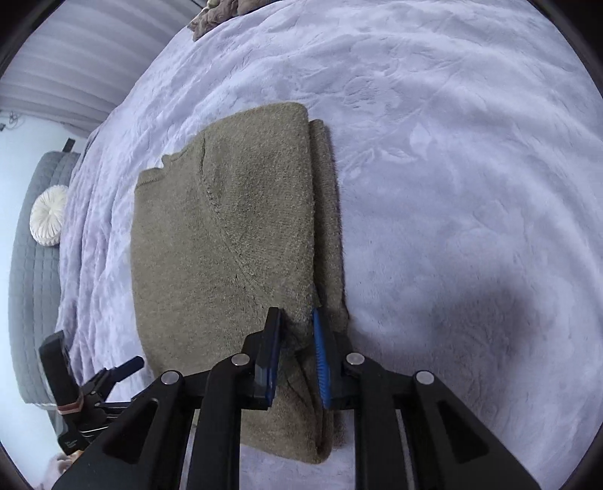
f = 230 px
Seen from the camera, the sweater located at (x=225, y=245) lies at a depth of seventeen centimetres.
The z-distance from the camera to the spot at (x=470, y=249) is eleven centimetres.
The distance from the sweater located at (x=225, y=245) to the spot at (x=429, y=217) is fourteen centimetres.
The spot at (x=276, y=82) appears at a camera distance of eighteen centimetres.
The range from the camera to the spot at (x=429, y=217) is twelve centimetres.
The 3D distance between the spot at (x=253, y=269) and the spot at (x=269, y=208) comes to four centimetres.
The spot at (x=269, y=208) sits fifteen centimetres from the camera.
